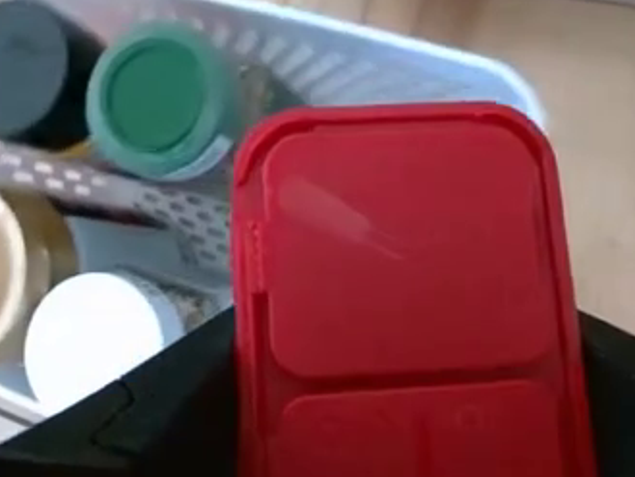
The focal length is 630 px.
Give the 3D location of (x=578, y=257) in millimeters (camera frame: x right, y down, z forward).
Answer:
(106, 8, 248)

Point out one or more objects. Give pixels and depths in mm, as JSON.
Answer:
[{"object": "red lid", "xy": [400, 259], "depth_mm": 84}, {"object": "white basket", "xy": [303, 56], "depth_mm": 220}]

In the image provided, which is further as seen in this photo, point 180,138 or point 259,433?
point 180,138

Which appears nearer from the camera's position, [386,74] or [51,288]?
[51,288]

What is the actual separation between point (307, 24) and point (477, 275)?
142 millimetres

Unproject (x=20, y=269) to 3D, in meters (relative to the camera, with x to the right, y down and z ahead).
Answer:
(-0.084, 0.009, 0.181)

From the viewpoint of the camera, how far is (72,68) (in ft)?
0.61

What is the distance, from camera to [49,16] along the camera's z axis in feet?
0.61

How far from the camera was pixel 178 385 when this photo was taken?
0.246 feet

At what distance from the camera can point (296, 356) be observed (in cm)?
8.2

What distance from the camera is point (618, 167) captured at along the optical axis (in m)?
0.25

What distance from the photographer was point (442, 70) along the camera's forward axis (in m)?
0.20

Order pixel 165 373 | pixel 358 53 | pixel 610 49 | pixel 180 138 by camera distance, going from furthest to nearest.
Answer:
pixel 610 49 → pixel 358 53 → pixel 180 138 → pixel 165 373

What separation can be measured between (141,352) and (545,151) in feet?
0.41

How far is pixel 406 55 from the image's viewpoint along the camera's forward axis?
197 mm

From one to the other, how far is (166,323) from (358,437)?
10.8 centimetres

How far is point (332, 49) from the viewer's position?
0.21m

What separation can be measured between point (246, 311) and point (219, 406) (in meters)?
0.01
